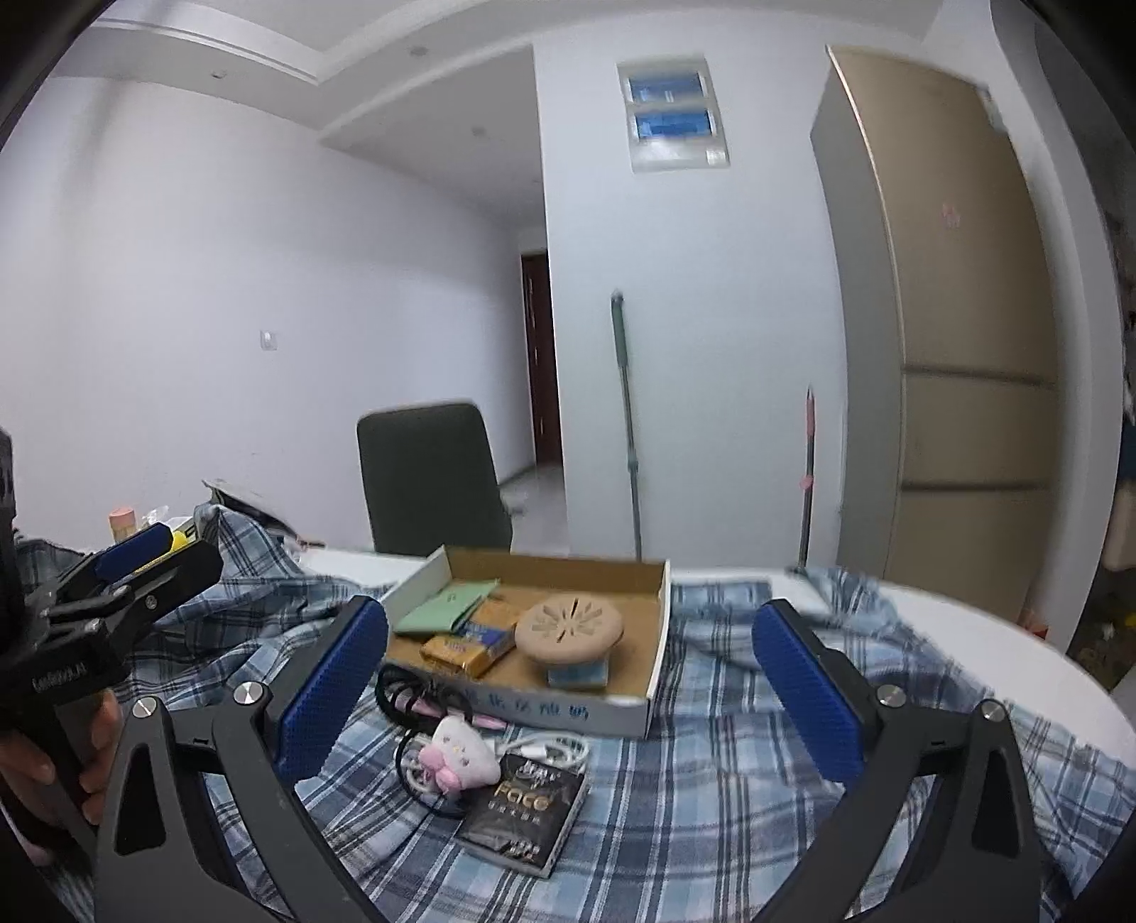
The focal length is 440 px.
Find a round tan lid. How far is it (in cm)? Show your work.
Pixel: (566, 629)
Endpoints: (515, 629), (623, 629)
Span in the image = 623 - 515 = 108 px
Physical span ≈ 8.0 cm
Depth = focal length × physical span / span in the image = 440 × 8.0 / 108 = 32.6 cm
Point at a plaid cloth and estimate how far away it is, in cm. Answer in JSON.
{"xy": [700, 815], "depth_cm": 17.4}
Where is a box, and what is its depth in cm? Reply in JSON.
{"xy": [515, 690], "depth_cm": 25.1}
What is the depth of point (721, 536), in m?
1.395
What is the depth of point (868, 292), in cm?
82.6
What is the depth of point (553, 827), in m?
0.161
